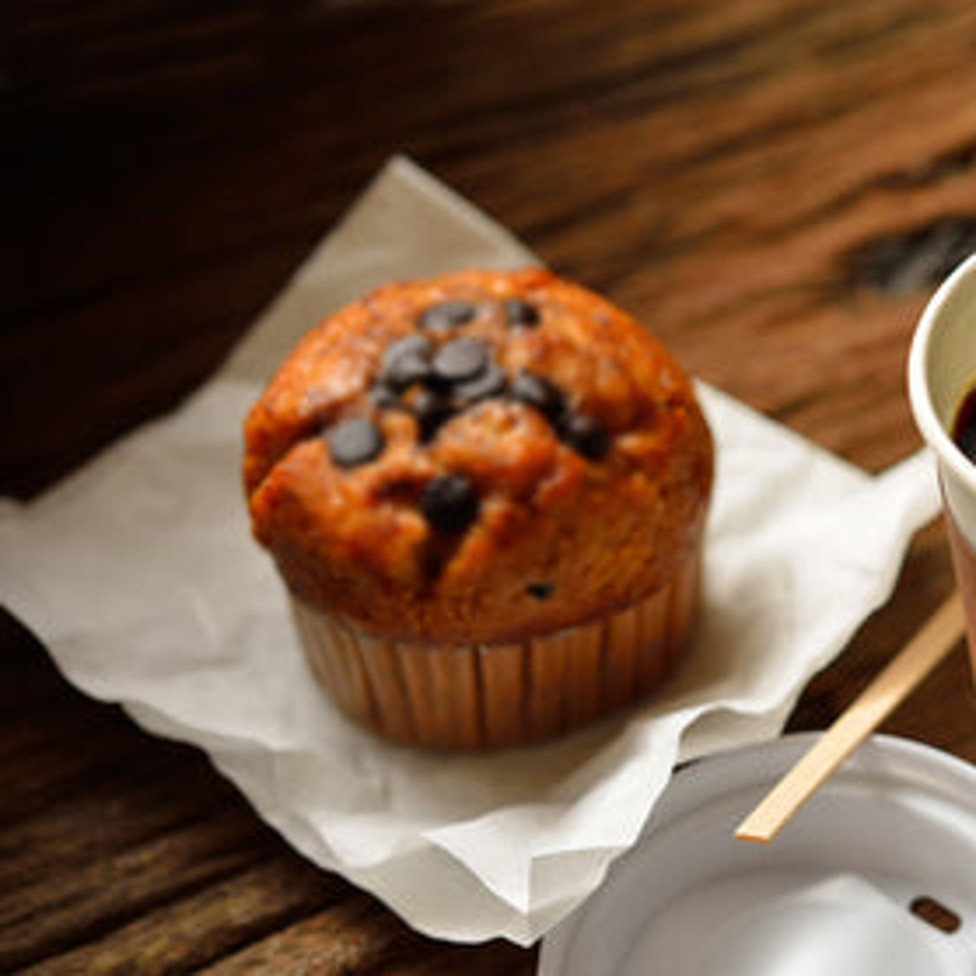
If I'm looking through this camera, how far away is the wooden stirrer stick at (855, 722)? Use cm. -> 43.8 cm
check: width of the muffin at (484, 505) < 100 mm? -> yes
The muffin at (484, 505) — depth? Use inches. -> 17.3 in
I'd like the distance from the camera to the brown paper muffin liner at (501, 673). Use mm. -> 455 mm
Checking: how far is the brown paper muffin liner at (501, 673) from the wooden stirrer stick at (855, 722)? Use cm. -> 6.0 cm
